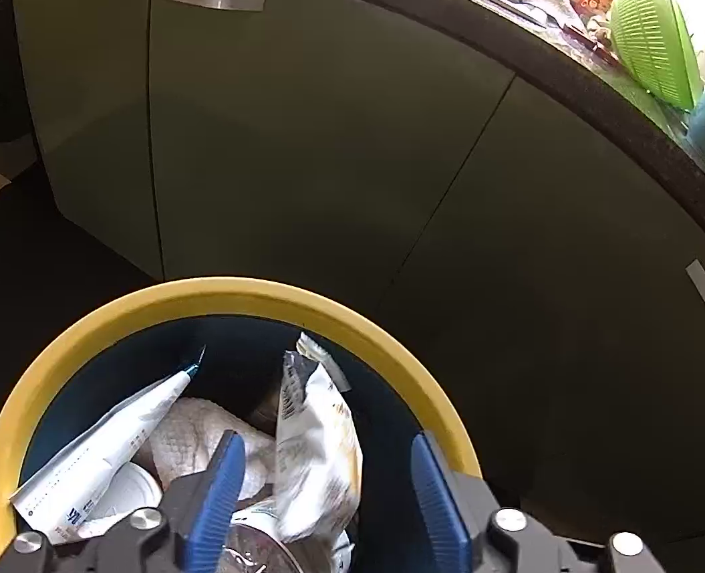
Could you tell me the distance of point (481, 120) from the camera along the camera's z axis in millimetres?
326

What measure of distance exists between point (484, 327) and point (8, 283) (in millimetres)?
1019

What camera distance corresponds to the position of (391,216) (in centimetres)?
44.4

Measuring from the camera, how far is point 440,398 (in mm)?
196

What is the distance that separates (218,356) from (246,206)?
14.26 inches

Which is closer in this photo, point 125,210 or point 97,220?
point 125,210

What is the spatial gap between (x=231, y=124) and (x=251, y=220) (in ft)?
0.47

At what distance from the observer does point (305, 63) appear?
0.36 meters

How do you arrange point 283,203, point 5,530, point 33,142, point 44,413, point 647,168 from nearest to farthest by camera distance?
1. point 5,530
2. point 44,413
3. point 647,168
4. point 283,203
5. point 33,142

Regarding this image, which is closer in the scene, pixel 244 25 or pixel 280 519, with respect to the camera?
pixel 280 519

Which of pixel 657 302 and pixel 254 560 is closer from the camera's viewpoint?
pixel 254 560

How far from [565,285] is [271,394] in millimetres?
326

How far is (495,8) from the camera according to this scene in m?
0.27

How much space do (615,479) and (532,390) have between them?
0.29 metres

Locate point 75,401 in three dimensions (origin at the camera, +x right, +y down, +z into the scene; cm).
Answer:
(-13.4, 5.2, 16.1)

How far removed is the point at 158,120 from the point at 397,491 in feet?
1.76

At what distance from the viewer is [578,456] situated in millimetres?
566

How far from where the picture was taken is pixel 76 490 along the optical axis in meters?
0.13

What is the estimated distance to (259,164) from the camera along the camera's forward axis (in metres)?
0.47

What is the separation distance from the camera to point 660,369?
38.4 centimetres

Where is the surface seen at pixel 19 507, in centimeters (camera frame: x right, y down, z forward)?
(-13.6, 8.5, 10.7)

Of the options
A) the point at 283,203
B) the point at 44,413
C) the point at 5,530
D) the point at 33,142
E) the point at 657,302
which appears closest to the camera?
the point at 5,530

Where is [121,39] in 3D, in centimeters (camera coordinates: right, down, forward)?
(-29.2, -33.9, 40.8)
